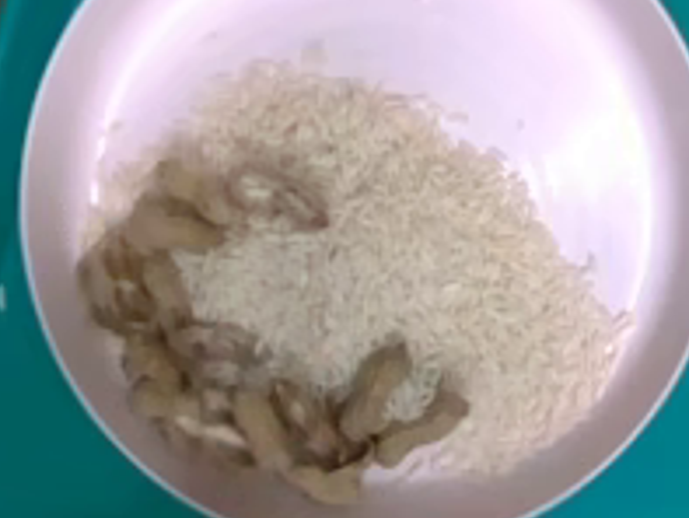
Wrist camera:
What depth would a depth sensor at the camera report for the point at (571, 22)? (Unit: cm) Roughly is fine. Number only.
31

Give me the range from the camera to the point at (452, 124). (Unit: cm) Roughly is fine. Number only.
31

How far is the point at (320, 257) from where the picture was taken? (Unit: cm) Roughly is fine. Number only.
31

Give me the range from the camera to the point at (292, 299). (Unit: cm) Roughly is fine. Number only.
31

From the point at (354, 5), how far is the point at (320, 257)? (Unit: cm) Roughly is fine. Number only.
7

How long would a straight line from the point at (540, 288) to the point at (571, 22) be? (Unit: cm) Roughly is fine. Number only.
7

